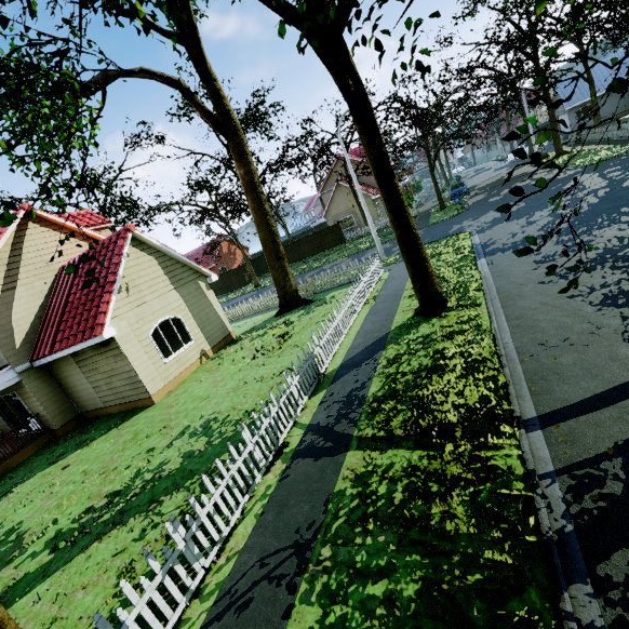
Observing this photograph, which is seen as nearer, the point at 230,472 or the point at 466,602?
the point at 466,602

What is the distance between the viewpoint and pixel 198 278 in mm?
17039

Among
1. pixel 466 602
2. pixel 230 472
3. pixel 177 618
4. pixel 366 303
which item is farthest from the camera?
pixel 366 303

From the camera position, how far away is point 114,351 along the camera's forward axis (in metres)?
12.8

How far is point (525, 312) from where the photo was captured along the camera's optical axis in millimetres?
8716

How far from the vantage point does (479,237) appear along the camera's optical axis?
57.8ft

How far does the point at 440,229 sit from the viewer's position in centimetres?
2390

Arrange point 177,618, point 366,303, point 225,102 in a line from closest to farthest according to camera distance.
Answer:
point 177,618, point 366,303, point 225,102

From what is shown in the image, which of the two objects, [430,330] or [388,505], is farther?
[430,330]

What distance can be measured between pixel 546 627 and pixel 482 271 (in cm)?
1117

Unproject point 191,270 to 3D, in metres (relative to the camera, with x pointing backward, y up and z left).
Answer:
(-16.80, 2.12, 5.99)

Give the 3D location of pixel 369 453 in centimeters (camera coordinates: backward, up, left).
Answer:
(-608, -247, -96)

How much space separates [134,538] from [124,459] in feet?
13.1

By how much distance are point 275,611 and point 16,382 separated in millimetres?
15449

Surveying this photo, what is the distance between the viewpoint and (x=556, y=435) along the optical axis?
5062mm

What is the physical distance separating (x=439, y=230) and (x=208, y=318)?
16.3m

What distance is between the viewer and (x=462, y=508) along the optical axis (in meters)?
4.51

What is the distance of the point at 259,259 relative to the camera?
141ft

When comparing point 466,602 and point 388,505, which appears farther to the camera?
point 388,505

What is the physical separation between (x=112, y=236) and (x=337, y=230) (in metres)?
27.1

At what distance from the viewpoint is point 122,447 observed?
10513mm

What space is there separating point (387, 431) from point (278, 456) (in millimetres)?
2308

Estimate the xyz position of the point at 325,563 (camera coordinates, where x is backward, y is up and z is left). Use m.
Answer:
(-4.44, -3.28, -0.14)
